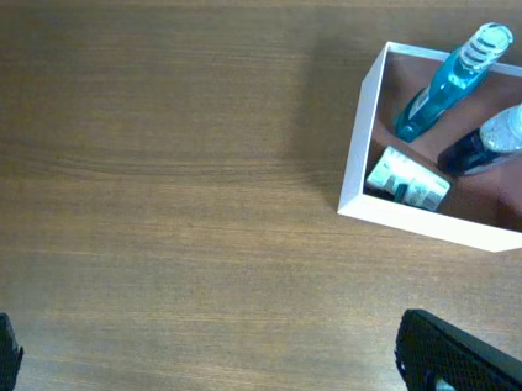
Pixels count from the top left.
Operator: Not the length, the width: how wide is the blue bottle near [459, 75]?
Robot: roughly 3.7 centimetres
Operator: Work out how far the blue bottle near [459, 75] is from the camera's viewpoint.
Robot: roughly 39.7 centimetres
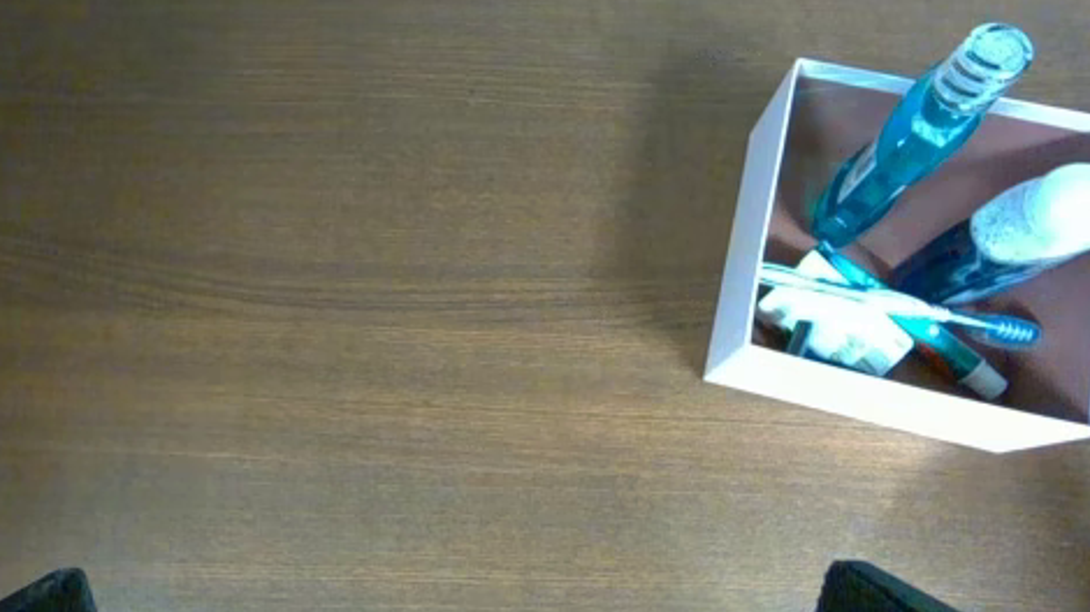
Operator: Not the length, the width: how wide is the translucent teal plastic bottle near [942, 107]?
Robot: roughly 3.7 centimetres
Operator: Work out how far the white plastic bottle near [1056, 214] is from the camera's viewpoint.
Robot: roughly 39.0 centimetres
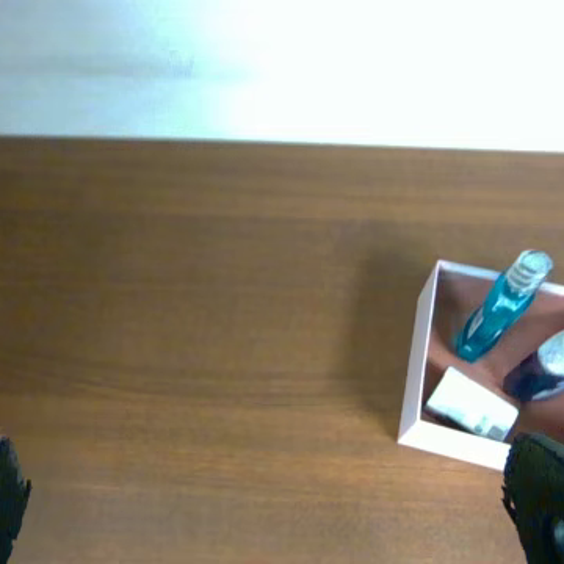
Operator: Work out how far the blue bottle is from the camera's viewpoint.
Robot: roughly 50.4 centimetres
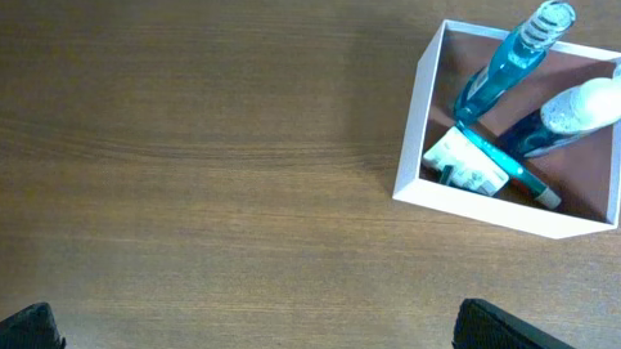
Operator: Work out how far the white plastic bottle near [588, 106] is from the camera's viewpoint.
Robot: roughly 39.0 centimetres
